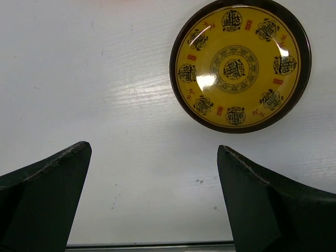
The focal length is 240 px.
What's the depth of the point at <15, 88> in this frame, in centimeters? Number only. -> 34.0
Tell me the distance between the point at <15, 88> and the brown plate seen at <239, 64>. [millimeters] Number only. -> 318
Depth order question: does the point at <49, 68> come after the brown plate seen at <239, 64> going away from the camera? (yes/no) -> Yes
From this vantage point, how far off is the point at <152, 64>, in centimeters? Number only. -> 29.5
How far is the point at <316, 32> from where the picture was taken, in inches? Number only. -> 10.0
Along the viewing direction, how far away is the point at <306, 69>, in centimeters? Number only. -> 24.9
